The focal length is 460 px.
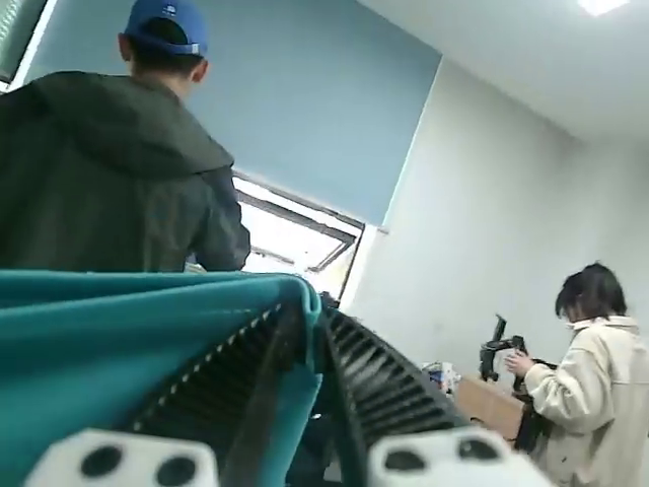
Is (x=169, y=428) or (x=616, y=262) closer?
(x=169, y=428)

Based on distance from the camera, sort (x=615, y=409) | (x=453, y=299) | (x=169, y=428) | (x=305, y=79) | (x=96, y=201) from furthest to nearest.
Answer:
1. (x=453, y=299)
2. (x=305, y=79)
3. (x=615, y=409)
4. (x=96, y=201)
5. (x=169, y=428)

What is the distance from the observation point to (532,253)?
10.262 feet

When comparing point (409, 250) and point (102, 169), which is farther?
point (409, 250)

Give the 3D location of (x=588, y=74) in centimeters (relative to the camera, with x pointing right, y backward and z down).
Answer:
(140.1, -252.2, -93.0)

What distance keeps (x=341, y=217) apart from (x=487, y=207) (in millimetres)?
1010

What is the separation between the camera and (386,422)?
0.09m

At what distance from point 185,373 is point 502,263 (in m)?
3.20

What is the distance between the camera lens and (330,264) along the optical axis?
9.110 ft

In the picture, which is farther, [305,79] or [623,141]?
[623,141]

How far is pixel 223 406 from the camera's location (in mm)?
89

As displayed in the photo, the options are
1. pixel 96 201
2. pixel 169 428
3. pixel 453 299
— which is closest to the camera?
pixel 169 428

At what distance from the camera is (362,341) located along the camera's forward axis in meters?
0.11

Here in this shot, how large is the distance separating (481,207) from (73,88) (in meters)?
2.51

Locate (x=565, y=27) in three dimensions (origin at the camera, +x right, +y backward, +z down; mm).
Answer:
(1144, -2265, -1067)

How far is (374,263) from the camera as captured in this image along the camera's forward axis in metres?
2.83

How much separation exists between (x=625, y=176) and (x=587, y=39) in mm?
1046

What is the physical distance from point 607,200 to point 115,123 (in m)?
2.96

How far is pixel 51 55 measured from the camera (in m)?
2.18

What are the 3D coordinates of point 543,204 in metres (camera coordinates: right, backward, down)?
(1.424, -3.124, -0.268)

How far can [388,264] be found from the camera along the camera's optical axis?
2.86 meters

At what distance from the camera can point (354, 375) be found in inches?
3.88

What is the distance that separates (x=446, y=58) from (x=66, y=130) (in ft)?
7.91
